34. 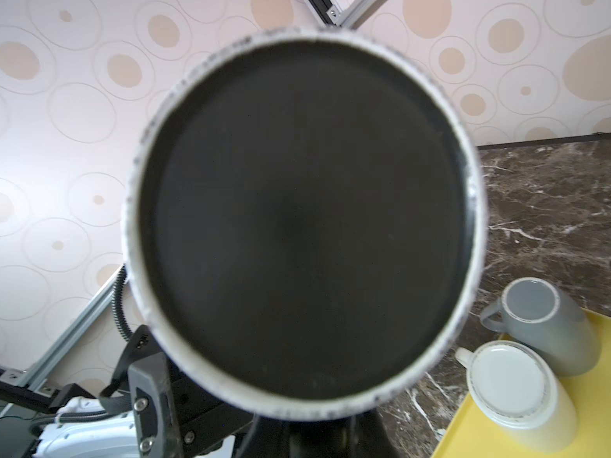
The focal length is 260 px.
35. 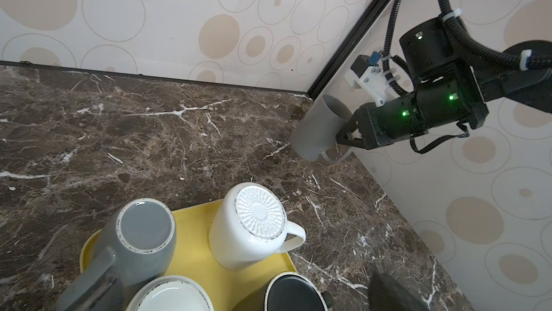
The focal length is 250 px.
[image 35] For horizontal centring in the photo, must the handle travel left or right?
right
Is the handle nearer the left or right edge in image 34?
right
